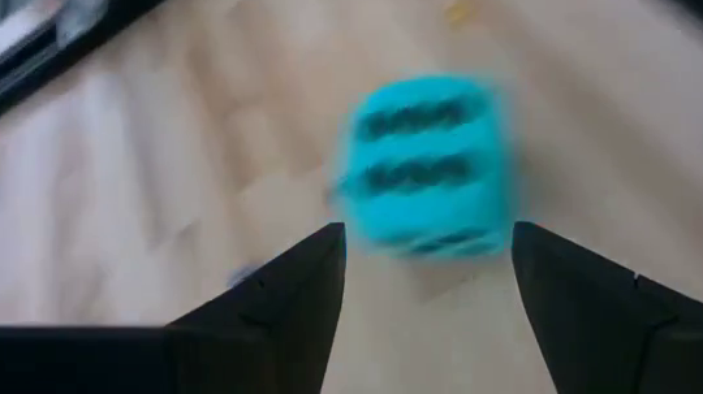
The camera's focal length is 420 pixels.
**Would the hand remain short of the teal die seen at (425, 159) following a 0.11 m forward move along its axis?
A. No B. Yes**
A

